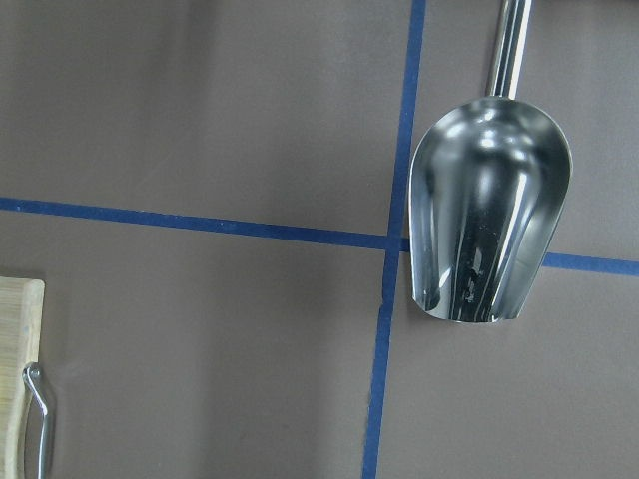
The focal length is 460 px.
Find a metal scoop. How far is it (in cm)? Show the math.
Position in the image: (487, 215)
Opposite edges: (421, 142), (569, 182)
Span in the image = sqrt((569 - 421)^2 + (182 - 142)^2) = 153 px
Actual span ≈ 9.4 cm
Distance from the camera = focal length * actual span / span in the image = 460 * 9.4 / 153 = 28.3 cm
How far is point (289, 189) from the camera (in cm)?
34.1
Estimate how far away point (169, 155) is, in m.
0.35
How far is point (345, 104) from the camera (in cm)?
34.0
